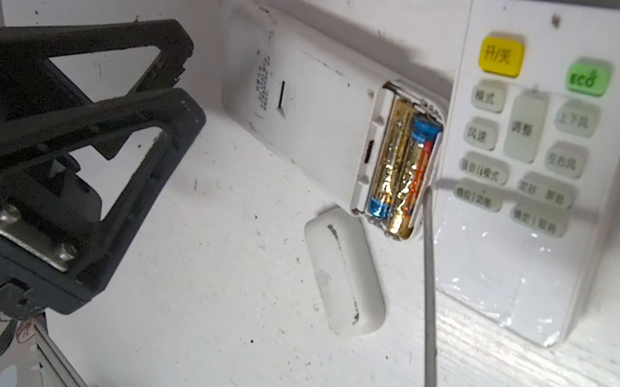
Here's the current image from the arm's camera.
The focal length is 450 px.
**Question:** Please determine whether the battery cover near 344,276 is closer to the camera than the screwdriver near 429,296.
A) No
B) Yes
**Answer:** A) No

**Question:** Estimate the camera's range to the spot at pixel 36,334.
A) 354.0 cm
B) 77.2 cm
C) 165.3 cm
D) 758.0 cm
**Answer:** B) 77.2 cm

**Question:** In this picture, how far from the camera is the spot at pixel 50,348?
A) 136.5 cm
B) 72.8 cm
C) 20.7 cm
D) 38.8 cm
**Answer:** B) 72.8 cm

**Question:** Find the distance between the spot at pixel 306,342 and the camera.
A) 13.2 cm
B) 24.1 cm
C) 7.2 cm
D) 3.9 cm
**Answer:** B) 24.1 cm

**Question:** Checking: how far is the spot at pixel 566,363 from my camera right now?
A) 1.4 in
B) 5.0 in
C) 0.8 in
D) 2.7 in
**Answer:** B) 5.0 in

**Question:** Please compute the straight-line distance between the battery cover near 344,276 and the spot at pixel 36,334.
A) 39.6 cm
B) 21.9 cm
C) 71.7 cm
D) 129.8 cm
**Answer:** C) 71.7 cm

